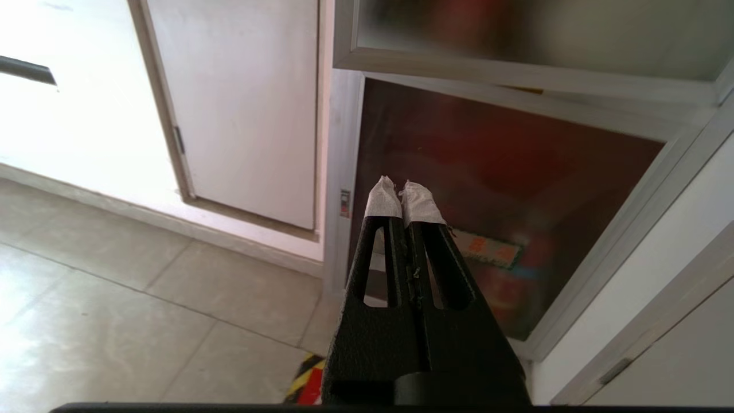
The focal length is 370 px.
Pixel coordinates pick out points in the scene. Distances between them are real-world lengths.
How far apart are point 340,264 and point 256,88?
565mm

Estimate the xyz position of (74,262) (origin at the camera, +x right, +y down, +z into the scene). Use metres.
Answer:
(-1.105, 0.215, 1.376)

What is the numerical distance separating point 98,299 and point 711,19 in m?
1.709

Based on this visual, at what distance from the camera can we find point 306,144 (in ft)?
3.718

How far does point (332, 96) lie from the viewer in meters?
0.767

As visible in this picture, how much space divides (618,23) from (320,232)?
1.022 m

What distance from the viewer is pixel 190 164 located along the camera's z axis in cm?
133.5

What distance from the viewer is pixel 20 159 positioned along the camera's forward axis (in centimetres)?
157.7

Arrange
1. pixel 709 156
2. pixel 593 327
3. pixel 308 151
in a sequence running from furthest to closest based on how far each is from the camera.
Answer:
pixel 308 151, pixel 593 327, pixel 709 156

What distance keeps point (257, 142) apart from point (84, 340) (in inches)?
32.65

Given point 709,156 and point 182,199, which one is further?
point 182,199

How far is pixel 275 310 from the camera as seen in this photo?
1317 millimetres

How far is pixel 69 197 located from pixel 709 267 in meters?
2.133

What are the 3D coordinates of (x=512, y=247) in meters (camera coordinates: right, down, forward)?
(0.330, 0.097, 0.856)

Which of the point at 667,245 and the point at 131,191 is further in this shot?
the point at 131,191

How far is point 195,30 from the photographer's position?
3.307 feet

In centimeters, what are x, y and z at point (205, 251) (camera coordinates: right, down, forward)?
(-66.0, 18.5, 148.5)

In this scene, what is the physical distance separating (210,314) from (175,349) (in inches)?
6.01

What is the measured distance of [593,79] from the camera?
55.8cm

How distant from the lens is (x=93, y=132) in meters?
1.336

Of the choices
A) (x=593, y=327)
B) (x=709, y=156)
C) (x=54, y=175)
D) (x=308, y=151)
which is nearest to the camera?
(x=709, y=156)

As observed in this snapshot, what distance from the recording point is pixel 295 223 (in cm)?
136.1
